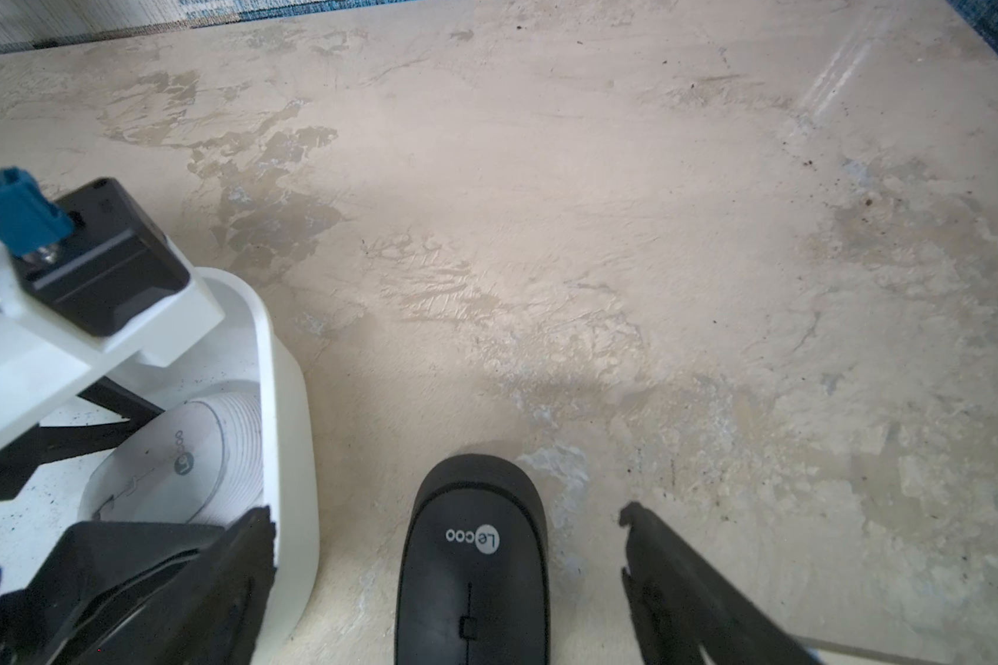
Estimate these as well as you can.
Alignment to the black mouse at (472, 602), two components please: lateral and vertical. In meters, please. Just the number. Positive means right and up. +0.008, -0.066
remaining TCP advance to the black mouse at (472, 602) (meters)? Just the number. 0.023
